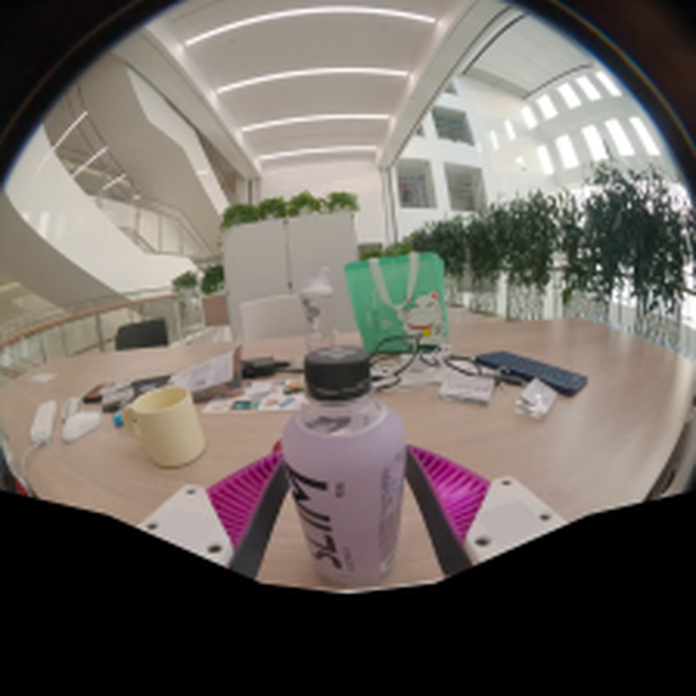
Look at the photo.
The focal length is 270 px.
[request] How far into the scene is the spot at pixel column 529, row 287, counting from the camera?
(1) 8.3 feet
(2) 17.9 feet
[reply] 1
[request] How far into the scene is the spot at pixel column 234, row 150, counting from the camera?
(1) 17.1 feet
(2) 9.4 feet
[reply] 1
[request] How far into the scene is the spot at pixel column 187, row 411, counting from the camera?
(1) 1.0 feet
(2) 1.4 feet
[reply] 1
